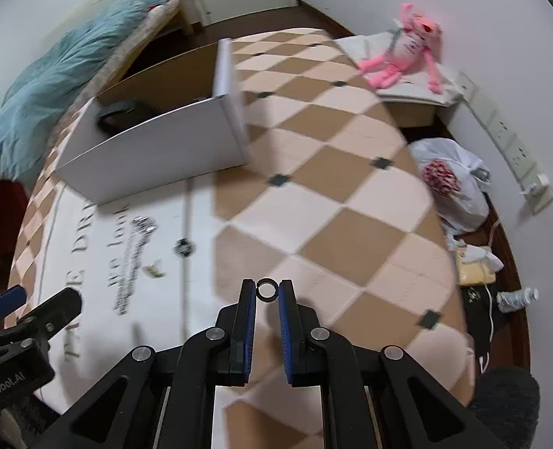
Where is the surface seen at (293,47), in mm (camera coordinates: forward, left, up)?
(286, -28, 263)

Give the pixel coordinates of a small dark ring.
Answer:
(267, 289)

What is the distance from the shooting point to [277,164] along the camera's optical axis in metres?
0.19

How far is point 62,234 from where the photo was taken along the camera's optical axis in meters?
0.20

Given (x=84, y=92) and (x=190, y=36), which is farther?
(x=190, y=36)

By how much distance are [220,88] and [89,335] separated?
229 millimetres

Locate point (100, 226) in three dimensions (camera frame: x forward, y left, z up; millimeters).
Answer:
(196, 178, -2)

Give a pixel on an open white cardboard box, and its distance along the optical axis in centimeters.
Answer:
(159,147), 16.0 centimeters

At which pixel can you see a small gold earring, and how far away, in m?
(155, 269), 0.167 m

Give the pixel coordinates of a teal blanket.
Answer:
[46, 92]

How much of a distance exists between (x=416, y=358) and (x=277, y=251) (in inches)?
4.64

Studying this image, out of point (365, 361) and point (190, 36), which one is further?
point (190, 36)

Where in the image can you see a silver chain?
[134, 257]

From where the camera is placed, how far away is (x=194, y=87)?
22.8cm

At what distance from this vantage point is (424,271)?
0.447ft

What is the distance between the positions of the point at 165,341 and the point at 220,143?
0.494ft

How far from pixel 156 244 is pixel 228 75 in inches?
5.69

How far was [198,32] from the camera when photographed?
5.230ft

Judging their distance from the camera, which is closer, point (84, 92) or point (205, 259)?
point (205, 259)

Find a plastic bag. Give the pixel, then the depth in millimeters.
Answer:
[451,182], 444 millimeters

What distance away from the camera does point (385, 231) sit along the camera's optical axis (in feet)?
0.50

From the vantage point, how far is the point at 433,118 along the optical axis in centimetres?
62.0

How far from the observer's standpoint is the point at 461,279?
1.456 feet
